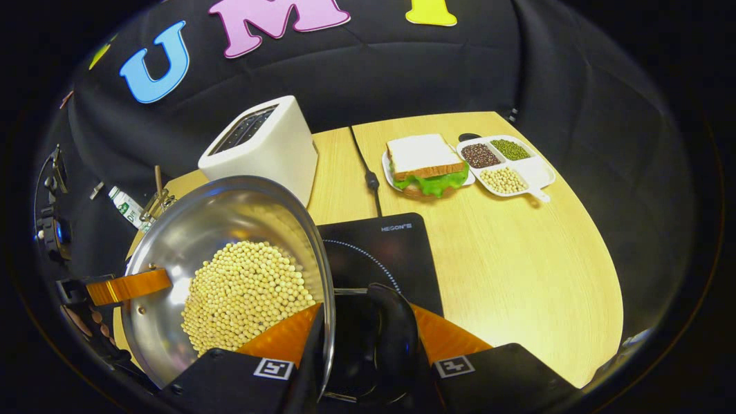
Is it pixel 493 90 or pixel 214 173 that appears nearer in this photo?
pixel 214 173

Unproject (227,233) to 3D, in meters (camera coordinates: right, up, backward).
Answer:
(-0.187, -0.039, -0.255)

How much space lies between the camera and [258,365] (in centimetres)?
5.7

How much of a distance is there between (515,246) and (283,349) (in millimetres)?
286

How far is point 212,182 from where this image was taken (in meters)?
0.220

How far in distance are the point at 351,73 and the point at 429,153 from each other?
431 mm

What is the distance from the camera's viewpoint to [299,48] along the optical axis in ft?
1.489

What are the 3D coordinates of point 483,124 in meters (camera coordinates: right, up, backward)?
(0.278, 0.224, -0.453)

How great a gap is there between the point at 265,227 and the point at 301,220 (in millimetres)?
99

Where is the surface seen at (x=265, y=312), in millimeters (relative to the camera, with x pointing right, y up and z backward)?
(-107, -126, -193)

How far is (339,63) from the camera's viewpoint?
51.8 cm

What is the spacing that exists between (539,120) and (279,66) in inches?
36.59

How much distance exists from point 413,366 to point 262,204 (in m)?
0.216

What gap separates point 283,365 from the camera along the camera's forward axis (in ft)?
0.200

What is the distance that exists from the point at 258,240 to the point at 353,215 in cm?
15.5

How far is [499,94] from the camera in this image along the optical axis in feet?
2.106

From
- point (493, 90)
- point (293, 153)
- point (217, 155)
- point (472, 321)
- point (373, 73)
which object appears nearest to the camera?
point (472, 321)

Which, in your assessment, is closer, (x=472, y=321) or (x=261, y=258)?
(x=472, y=321)

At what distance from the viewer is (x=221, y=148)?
27.8 centimetres

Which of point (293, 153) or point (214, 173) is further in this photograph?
point (293, 153)

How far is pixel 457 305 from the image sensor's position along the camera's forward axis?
21.4 cm

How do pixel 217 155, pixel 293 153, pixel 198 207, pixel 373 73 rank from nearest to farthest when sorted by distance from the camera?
pixel 198 207
pixel 217 155
pixel 293 153
pixel 373 73

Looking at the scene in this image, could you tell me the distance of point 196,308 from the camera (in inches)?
7.66
